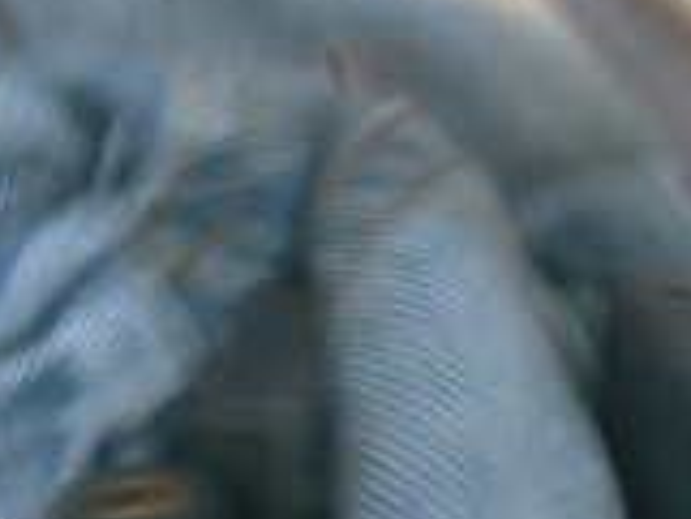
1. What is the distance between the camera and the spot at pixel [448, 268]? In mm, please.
roughly 93 millimeters
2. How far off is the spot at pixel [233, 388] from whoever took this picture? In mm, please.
roughly 81 millimeters
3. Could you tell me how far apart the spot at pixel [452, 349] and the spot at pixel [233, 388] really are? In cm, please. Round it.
roughly 2 centimeters
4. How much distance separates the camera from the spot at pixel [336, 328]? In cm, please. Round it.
roughly 9 centimeters
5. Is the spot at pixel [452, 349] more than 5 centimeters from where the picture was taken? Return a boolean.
true
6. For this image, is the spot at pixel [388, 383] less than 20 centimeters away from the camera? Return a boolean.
true
